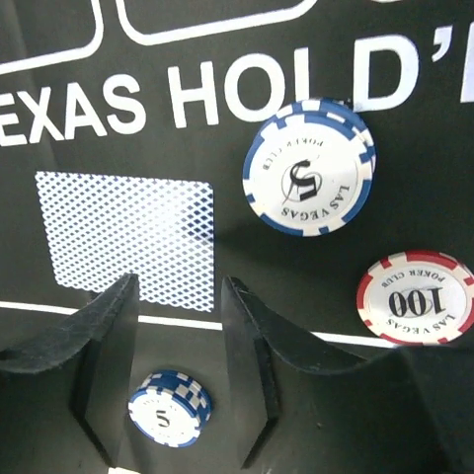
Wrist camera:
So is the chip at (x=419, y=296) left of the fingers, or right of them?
right
